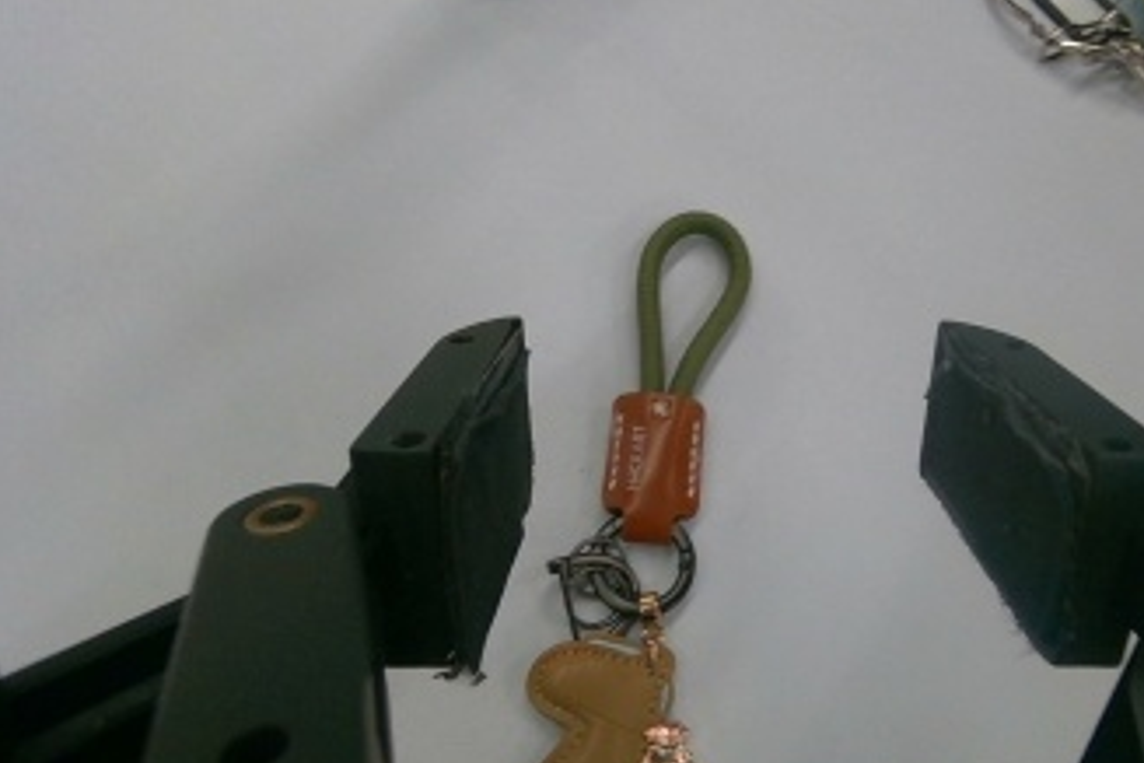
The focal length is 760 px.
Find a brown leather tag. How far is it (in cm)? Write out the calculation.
Position in the image: (652, 463)
Opposite edges: (652, 393), (652, 540)
Size in the image = 540 − 393 = 147 px
Real size ≈ 3.9 cm
Distance from the camera = focal length × real size / size in the image = 760 × 3.9 / 147 = 20.2 cm
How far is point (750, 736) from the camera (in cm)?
19.0
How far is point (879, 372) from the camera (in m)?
0.24
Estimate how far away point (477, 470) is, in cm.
8.4
